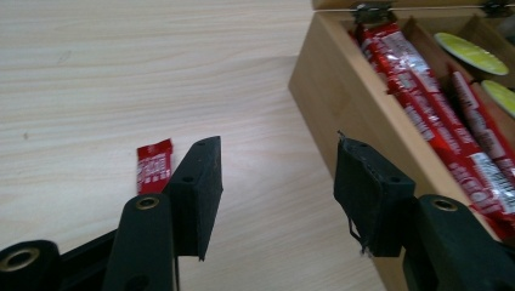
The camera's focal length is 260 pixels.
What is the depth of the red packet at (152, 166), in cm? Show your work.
Real size ≈ 2.3 cm
Edges: (137, 166), (170, 166)
Apparent size = 170 − 137 = 33 px
Distance = focal length × real size / apparent size = 260 × 2.3 / 33 = 18.1 cm
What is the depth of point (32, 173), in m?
0.167
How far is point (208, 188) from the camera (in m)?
0.080
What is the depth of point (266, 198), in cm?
18.3
